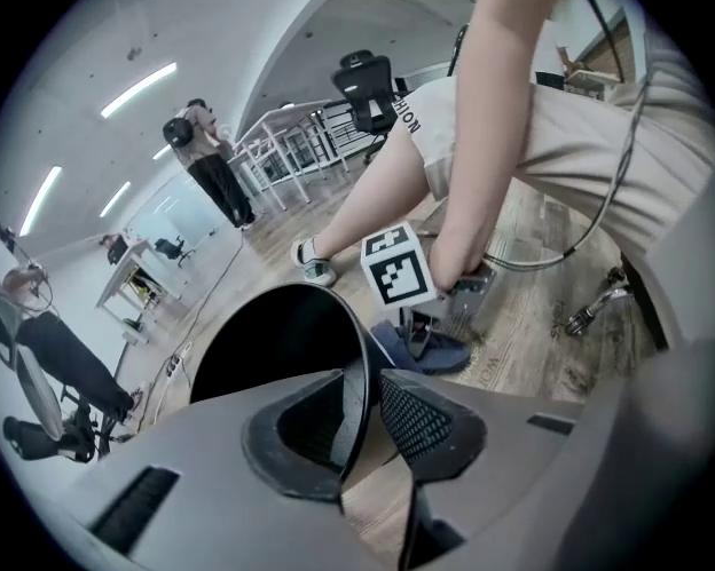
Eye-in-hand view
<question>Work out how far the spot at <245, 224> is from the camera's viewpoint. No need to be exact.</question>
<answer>1765mm from the camera.</answer>
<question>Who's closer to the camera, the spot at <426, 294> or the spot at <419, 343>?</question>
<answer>Pretty sure it's the spot at <426, 294>.</answer>
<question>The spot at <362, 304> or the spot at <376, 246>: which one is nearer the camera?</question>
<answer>The spot at <376, 246>, it seems.</answer>
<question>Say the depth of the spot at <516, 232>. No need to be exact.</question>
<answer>About 409mm.</answer>
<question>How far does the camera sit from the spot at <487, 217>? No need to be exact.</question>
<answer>Somewhere near 157mm.</answer>
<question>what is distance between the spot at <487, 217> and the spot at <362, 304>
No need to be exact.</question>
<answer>roughly 354mm</answer>
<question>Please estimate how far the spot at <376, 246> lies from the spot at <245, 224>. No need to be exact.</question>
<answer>roughly 2159mm</answer>
